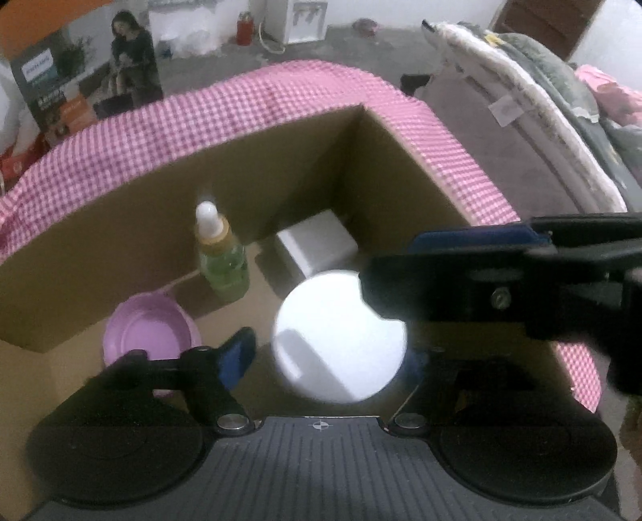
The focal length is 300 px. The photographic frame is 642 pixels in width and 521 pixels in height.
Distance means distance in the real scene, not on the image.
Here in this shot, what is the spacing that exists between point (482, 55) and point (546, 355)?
56.9 cm

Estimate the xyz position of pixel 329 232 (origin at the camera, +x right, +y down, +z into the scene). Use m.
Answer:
(0.004, -0.024, 0.219)

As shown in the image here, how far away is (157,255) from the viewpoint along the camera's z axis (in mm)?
180

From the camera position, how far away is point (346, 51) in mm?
1284

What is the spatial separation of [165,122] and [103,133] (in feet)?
0.237

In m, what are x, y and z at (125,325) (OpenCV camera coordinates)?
(-0.142, 0.044, 0.178)

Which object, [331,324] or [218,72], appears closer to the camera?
[331,324]

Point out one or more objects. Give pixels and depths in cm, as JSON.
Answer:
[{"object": "open cardboard box", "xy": [120, 224], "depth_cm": 13.8}, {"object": "white block", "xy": [317, 245], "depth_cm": 21.3}, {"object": "green dropper bottle", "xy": [223, 261], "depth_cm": 17.1}, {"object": "pink checked cloth", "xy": [240, 109], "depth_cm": 28.2}, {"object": "purple bowl", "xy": [149, 333], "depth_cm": 18.4}, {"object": "white round jar", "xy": [328, 340], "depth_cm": 10.3}]

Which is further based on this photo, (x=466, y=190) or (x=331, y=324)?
(x=466, y=190)

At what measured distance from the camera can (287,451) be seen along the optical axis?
0.053 metres

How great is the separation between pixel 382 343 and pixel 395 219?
0.108m

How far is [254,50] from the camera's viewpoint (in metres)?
1.159

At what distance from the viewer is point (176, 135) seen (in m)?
0.257

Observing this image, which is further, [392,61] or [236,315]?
[392,61]

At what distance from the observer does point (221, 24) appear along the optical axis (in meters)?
1.103

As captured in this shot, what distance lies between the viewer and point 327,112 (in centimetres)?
16.0

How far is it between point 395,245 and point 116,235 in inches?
7.08

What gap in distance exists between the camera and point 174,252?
0.189 meters
